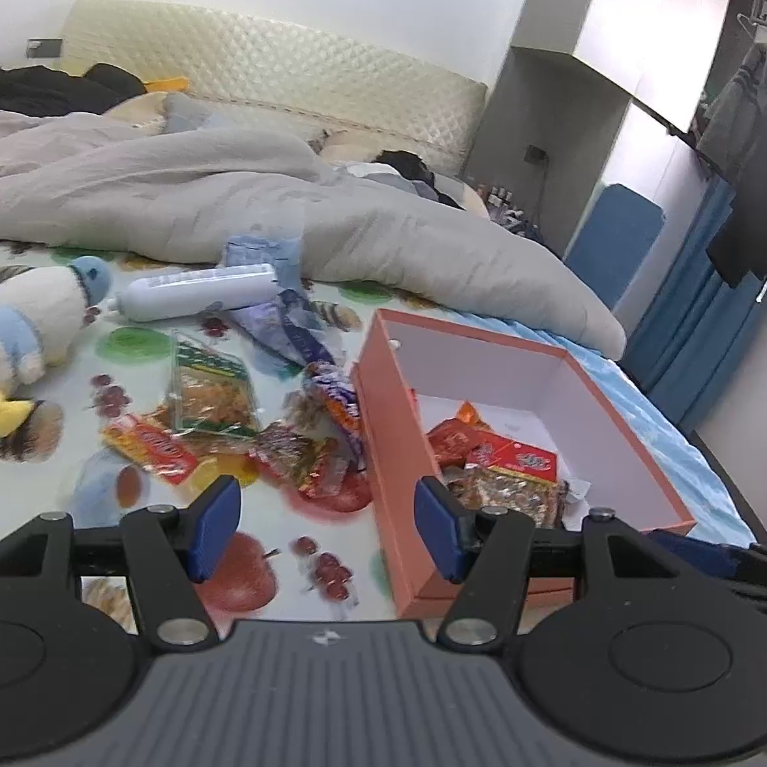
From the image, the width of the white bottle at pixel x=222, y=288 is estimated at 59 mm.
Seen from the camera, the pink box at pixel x=418, y=368 lies at a depth of 643 mm.
The estimated depth of the white bottle at pixel x=222, y=288 from the camera is 643 mm.
